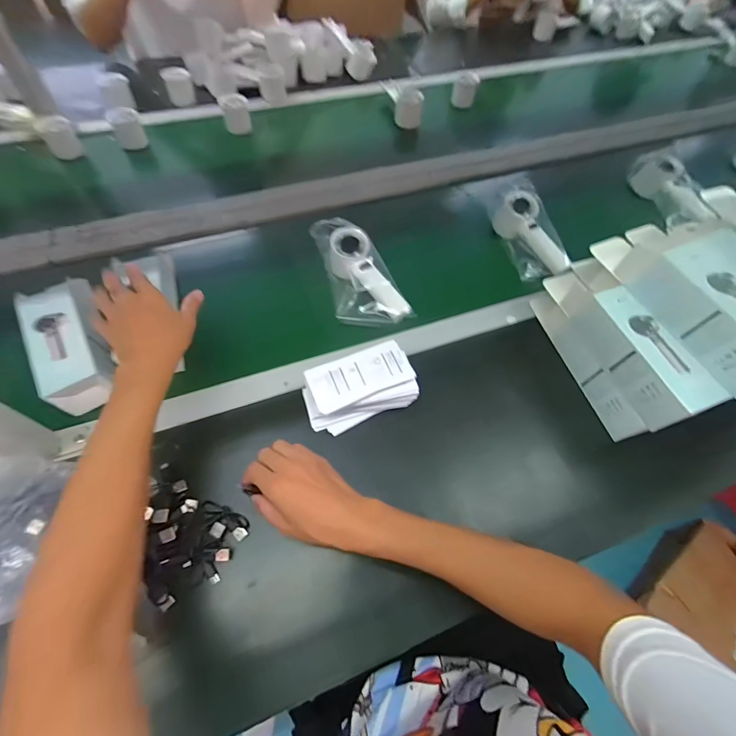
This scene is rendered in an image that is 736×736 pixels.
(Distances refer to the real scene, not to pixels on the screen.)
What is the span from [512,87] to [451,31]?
0.33 m

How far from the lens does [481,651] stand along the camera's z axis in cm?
44.5

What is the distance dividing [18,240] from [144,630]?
645 mm

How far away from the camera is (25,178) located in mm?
942

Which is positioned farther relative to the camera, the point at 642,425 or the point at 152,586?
the point at 642,425

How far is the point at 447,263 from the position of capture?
2.204ft

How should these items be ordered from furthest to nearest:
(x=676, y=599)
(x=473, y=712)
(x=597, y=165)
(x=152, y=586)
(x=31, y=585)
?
(x=676, y=599) → (x=597, y=165) → (x=152, y=586) → (x=473, y=712) → (x=31, y=585)

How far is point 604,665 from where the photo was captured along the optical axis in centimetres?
27.5

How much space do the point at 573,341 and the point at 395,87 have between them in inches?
29.48

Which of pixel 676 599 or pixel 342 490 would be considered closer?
pixel 342 490

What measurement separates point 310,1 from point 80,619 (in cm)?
145.5

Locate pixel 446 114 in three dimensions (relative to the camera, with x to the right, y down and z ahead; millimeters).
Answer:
(209, -671, 976)

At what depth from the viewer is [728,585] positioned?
973mm

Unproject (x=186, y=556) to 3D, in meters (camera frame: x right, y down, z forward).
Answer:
(-0.187, 0.193, 0.380)

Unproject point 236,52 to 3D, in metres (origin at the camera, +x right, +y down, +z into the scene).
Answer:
(-0.326, -0.785, 0.918)

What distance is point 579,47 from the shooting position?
4.311 ft

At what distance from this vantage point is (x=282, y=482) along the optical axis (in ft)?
1.18

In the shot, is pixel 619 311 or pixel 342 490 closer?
pixel 342 490

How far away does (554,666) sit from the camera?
1.417ft

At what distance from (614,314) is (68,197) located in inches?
52.64

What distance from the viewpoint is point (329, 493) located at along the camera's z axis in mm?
359

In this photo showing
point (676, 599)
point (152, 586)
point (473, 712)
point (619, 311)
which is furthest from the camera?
point (676, 599)

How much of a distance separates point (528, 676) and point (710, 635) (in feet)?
2.79
